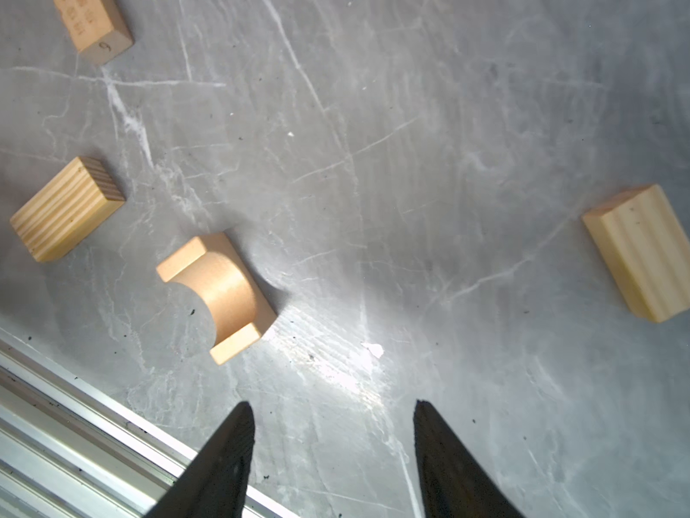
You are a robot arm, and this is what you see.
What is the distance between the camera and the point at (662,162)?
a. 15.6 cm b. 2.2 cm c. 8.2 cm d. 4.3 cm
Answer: a. 15.6 cm
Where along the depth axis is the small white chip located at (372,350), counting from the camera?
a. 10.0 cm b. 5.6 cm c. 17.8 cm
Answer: c. 17.8 cm
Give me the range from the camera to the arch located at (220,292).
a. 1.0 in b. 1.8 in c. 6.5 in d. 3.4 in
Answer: c. 6.5 in
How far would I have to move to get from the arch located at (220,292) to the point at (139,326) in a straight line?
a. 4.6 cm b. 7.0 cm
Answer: b. 7.0 cm
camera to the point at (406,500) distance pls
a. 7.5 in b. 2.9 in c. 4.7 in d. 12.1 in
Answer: a. 7.5 in
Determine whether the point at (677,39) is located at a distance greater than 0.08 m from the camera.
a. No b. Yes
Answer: b. Yes
